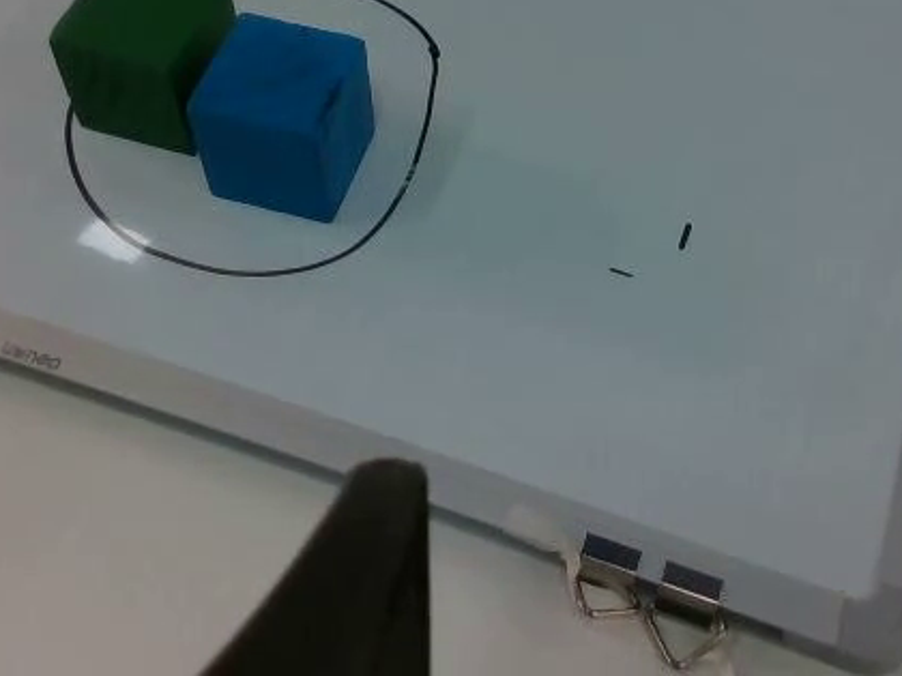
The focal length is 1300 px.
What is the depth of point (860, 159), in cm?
50.8
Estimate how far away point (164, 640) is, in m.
0.385
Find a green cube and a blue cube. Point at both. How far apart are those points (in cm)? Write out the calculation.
Green cube: pixel (136, 37), depth ≈ 47.5 cm
Blue cube: pixel (280, 108), depth ≈ 45.2 cm
Difference across the image ≈ 6.2 cm
Depth difference = 47.5 − 45.2 = 2.3 cm
Total distance = √(difference across the image² + depth difference²) = √(6.2² + 2.3²) = 6.6 cm
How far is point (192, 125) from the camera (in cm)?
46.4
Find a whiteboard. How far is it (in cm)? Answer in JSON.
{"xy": [623, 277], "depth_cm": 47.0}
